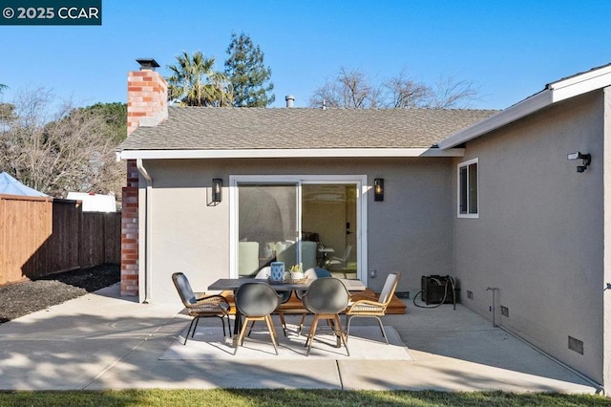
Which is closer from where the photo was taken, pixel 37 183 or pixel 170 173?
pixel 170 173

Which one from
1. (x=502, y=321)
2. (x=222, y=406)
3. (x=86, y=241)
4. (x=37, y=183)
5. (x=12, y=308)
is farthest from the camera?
(x=37, y=183)

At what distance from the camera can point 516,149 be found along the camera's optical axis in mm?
6828

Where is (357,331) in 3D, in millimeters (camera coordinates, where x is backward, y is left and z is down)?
(-7102, -692, 1694)

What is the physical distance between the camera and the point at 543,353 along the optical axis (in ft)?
19.4

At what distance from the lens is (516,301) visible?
22.3ft

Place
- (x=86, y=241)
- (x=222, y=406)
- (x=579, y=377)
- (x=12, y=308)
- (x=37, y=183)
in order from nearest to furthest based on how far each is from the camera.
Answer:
(x=222, y=406)
(x=579, y=377)
(x=12, y=308)
(x=86, y=241)
(x=37, y=183)

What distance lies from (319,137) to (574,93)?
536 centimetres

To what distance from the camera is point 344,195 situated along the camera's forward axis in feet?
31.7

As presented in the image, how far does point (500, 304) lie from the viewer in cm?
736

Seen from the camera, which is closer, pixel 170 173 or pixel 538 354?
pixel 538 354

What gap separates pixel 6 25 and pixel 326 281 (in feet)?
21.7

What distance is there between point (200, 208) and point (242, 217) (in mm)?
756

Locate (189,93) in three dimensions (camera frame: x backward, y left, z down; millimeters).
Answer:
(-24547, 5329, -5066)

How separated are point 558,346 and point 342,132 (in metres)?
5.63

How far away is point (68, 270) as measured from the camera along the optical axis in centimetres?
1347

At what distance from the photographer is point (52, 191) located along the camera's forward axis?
69.9ft

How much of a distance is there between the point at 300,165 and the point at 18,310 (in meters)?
5.21

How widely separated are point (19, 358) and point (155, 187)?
4254mm

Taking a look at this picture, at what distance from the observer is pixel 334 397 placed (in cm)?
445

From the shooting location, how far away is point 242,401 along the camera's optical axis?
4.35 metres

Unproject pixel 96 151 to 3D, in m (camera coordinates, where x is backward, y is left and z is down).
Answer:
(-22.80, 8.90, -2.22)
